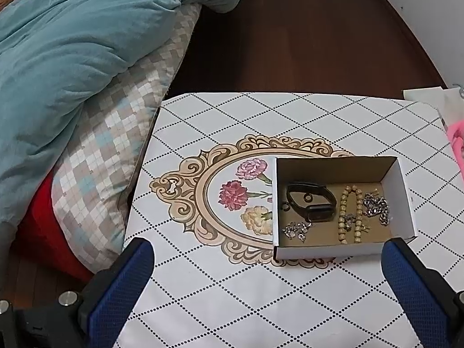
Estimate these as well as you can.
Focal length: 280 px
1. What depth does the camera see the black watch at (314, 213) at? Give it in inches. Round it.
14 in
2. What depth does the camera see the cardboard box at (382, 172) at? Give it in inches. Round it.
15 in
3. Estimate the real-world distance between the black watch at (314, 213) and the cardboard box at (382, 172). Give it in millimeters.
125 mm
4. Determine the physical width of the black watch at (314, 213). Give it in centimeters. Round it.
7 cm
